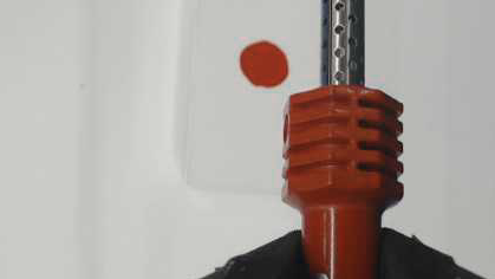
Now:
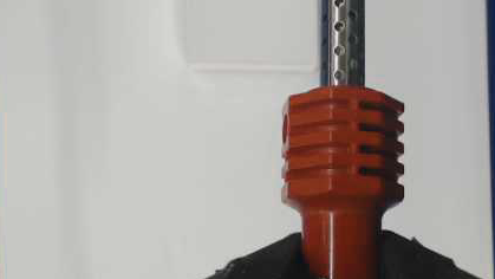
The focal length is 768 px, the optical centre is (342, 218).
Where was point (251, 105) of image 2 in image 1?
[249, 227]
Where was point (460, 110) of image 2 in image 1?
[473, 242]
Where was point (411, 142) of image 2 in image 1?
hidden
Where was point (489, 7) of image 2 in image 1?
out of view
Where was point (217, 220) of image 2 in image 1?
out of view
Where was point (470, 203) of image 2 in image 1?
out of view
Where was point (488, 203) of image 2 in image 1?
out of view
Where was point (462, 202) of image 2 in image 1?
out of view
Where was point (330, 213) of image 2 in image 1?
moved
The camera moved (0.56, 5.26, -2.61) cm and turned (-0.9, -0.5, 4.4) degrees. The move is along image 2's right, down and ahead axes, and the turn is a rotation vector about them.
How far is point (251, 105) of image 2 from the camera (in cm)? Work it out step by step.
In image 1: (249, 227)
Lens distortion: small
With the camera's turn undone = (249, 227) rotated by (0.9, 0.5, -4.4) degrees = (256, 222)
Shift in y = 222 - 105 = 117 px
Pixels from centre = 222 - 218 = 4 px
Depth = (focal length * move down - pixels from centre * move ahead) / shift = (768 * 5.26 - 4 * (-2.61)) / 117 = (4039.68 - (-10.44)) / 117 = 4050.12 / 117 = 34.6 cm
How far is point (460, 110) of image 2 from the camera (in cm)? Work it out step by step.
In image 1: (473, 242)
Lens distortion: small
With the camera's turn undone = (473, 242) rotated by (0.9, 0.5, -4.4) degrees = (481, 220)
Shift in y = 220 - 110 = 110 px
Pixels from centre = 220 - 218 = 2 px
Depth = (focal length * move down - pixels from centre * move ahead) / shift = (768 * 5.26 - 2 * (-2.61)) / 110 = (4039.68 - (-5.22)) / 110 = 4044.9 / 110 = 36.8 cm
